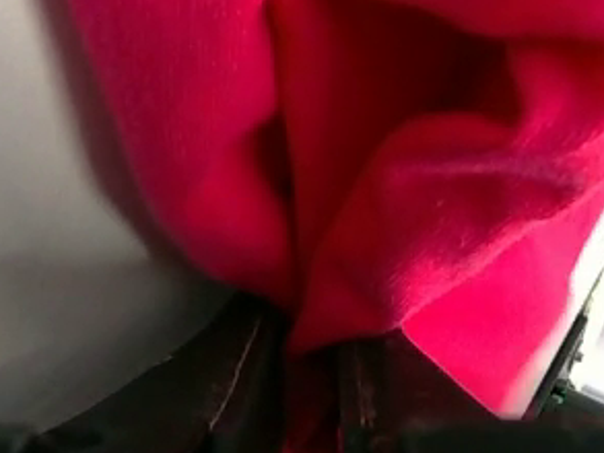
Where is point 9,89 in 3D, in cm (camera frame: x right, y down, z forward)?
(-2.9, -1.4, 8.1)

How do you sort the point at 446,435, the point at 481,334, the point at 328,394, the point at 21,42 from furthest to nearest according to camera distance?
the point at 481,334
the point at 328,394
the point at 21,42
the point at 446,435

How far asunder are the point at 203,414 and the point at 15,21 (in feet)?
0.141

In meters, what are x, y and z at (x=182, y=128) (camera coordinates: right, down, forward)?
(-0.015, -0.012, 0.102)

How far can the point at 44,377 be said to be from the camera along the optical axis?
103 millimetres

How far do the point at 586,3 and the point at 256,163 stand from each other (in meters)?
0.050

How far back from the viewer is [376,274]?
112 millimetres

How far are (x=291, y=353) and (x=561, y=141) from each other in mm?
50

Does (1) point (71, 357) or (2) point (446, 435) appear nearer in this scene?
(2) point (446, 435)

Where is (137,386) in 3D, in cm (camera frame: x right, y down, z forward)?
(-1.8, 1.8, 9.2)

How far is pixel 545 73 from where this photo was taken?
0.357 ft

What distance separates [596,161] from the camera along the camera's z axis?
0.368ft

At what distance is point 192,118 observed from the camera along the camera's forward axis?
10.3cm

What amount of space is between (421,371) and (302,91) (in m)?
0.045

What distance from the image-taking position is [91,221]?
9.9 centimetres

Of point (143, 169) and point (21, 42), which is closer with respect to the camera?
point (21, 42)

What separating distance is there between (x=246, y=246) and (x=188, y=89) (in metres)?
0.027

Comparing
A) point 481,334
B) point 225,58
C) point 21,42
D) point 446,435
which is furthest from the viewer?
point 481,334

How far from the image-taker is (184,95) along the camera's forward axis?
0.100 meters

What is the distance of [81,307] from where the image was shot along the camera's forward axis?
0.341 ft

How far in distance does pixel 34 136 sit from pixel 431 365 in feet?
0.172

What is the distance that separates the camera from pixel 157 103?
9.8cm

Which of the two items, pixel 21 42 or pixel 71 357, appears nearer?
pixel 21 42
